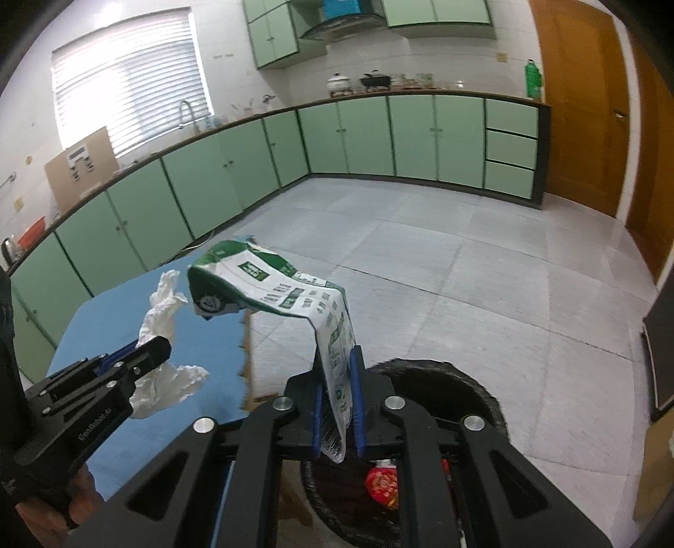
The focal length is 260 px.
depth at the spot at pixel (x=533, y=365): 2.1 feet
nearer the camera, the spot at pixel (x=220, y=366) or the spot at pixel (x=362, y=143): the spot at pixel (x=220, y=366)
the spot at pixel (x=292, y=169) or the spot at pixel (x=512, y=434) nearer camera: the spot at pixel (x=512, y=434)
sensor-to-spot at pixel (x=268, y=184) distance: 7.0 feet
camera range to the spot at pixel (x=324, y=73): 7.0 feet
